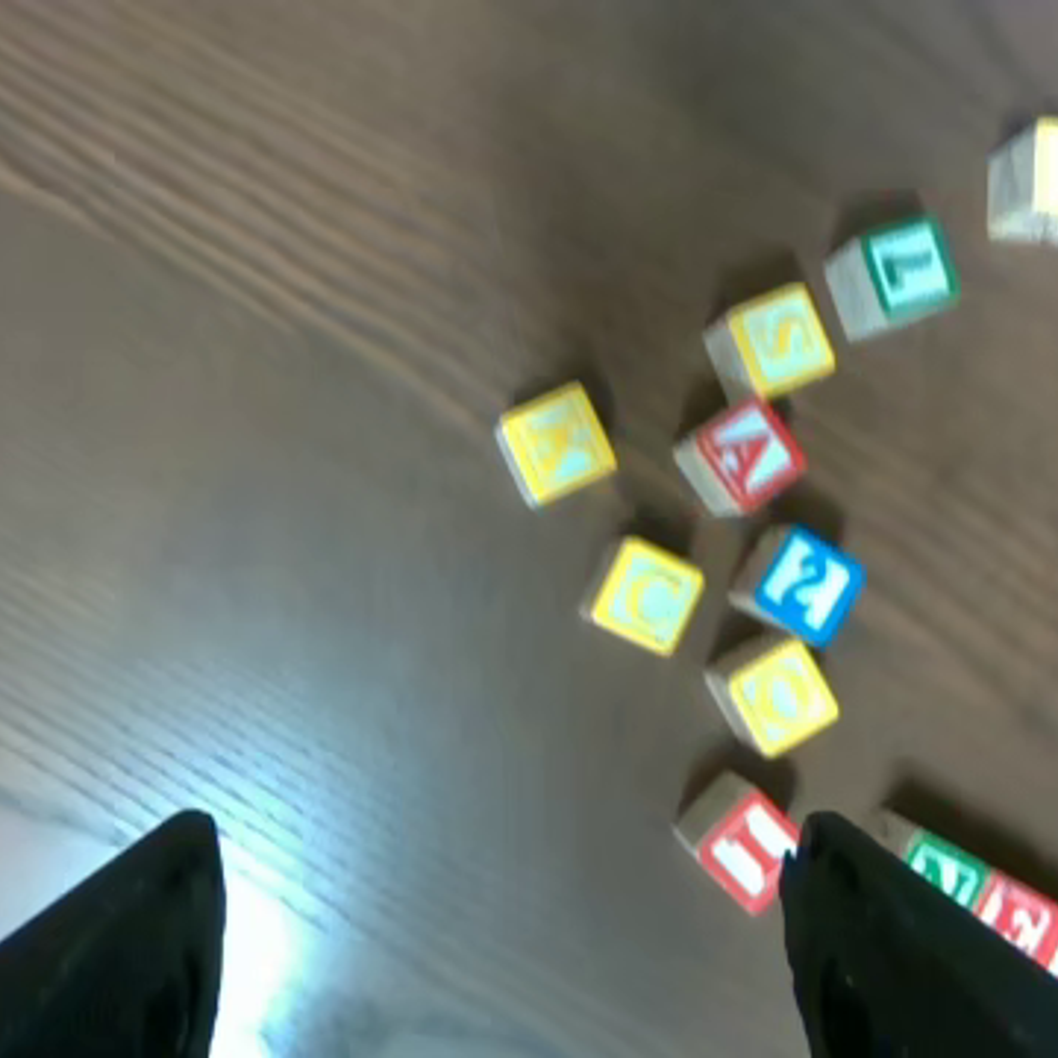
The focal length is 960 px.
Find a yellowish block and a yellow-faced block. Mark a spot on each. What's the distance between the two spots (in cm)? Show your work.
Yellowish block: at (768, 686), depth: about 31.8 cm
Yellow-faced block: at (768, 348), depth: about 32.2 cm
Difference across the image: about 11.3 cm
Depth difference = 32.2 - 31.8 = 0.4 cm
Straight-line distance = sqrt(difference across the image^2 + depth difference^2) = sqrt(11.3^2 + 0.4^2) = 11.3 cm
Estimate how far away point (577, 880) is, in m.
0.34
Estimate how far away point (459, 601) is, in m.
0.34
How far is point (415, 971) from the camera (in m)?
0.34
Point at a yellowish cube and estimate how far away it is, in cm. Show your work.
Pixel: (645, 598)
Opposite edges: (603, 574), (689, 617)
Size in pixels = sqrt((689 - 603)^2 + (617 - 574)^2) = 96 px
Actual size: about 3.2 cm
Distance = focal length * actual size / size in pixels = 960 * 3.2 / 96 = 32.0 cm
